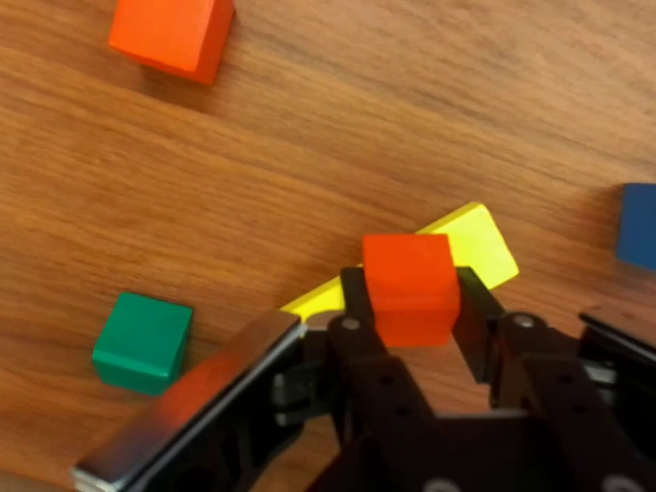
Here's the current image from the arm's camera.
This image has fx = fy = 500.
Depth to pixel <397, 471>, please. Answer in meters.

About 0.073 m.

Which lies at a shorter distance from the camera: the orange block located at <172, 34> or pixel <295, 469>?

The orange block located at <172, 34>.

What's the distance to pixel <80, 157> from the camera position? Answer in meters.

About 0.199 m.

